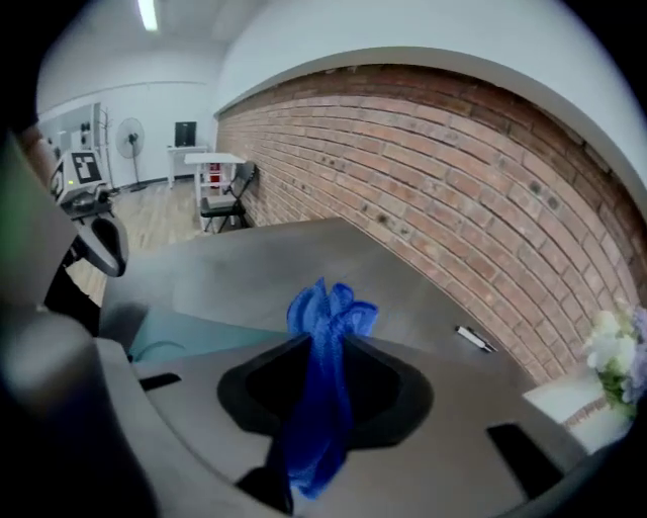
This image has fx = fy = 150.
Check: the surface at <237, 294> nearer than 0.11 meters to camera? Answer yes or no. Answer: No.
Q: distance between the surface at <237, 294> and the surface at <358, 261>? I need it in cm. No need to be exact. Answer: 32 centimeters.
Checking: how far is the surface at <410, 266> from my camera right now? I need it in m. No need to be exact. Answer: 0.51 meters.
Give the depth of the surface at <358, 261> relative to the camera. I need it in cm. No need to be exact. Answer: 44 centimeters.
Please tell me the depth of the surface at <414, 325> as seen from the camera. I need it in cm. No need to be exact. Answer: 31 centimeters.
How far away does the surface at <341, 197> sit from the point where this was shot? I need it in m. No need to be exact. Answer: 0.67 meters.
